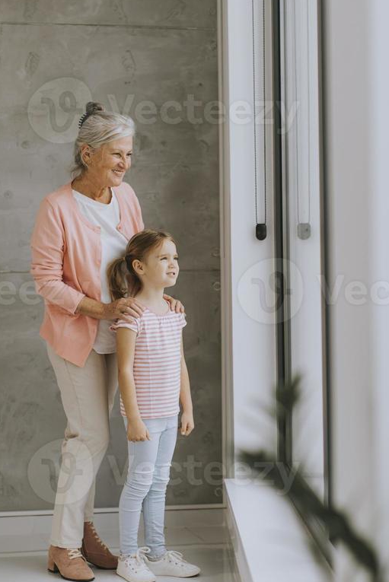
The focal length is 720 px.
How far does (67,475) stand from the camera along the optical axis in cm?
246

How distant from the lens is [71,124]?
9.42ft

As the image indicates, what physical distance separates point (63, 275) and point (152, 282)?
1.09 feet

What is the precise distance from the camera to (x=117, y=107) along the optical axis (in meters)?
2.88

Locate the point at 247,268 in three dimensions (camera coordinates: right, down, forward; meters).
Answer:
(0.18, -0.07, 2.44)

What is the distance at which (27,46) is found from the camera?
2.84 m

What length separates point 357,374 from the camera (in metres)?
0.68

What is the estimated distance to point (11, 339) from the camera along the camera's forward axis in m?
2.83

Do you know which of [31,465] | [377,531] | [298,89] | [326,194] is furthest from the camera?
[31,465]

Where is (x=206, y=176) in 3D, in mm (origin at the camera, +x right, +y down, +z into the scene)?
(49, -461, 2909)

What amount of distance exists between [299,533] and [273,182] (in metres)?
1.94

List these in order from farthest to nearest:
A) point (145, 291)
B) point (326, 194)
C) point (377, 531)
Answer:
point (145, 291)
point (326, 194)
point (377, 531)

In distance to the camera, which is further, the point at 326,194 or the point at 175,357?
the point at 175,357

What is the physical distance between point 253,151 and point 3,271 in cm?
110

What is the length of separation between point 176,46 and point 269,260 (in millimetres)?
1042

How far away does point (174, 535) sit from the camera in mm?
2811

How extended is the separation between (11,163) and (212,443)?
1.37 meters

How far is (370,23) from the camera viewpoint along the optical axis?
661 millimetres

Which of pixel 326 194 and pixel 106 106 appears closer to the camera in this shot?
pixel 326 194

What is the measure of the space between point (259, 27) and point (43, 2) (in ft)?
3.10

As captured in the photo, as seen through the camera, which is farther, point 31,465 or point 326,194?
point 31,465

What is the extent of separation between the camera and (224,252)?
9.01 feet

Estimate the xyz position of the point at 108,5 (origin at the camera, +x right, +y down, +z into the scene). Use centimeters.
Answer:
(-34, -113, 286)
